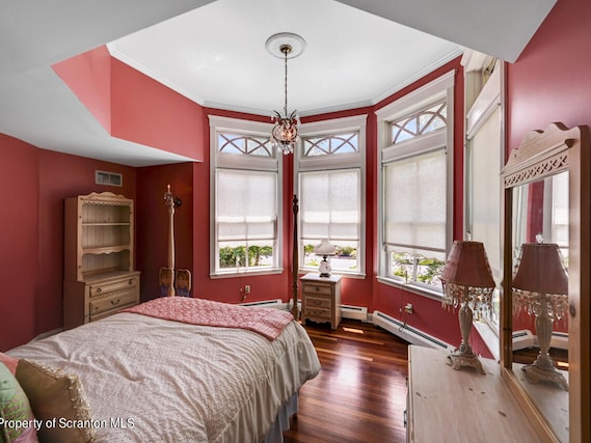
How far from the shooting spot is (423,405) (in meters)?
1.11

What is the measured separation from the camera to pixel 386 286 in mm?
3648

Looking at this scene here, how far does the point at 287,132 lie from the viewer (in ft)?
7.95

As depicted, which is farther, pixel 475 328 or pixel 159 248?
pixel 159 248

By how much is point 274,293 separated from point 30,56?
364 cm

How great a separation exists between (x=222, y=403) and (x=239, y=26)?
271cm

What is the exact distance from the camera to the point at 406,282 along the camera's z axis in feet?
11.3

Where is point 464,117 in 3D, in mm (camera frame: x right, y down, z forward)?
(1599, -985, 2612)

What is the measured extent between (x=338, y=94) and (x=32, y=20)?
313 cm

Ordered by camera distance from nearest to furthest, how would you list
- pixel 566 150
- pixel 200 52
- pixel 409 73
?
pixel 566 150 < pixel 200 52 < pixel 409 73

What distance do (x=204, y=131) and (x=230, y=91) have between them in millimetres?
684

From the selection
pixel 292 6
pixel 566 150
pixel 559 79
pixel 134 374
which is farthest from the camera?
pixel 292 6

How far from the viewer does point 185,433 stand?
3.42 feet

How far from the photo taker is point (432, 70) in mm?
3001

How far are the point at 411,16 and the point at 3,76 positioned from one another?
2.34 meters

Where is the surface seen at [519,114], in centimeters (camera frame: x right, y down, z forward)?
(109, -52, 135)

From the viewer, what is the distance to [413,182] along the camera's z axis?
10.9ft

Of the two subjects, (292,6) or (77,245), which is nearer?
(292,6)

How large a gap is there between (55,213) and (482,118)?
14.8 ft

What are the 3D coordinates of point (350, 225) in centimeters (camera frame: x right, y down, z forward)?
(80, 6, 399)

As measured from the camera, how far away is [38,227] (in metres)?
3.03

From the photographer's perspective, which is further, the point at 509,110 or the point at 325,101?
the point at 325,101

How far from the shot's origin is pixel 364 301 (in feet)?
12.8
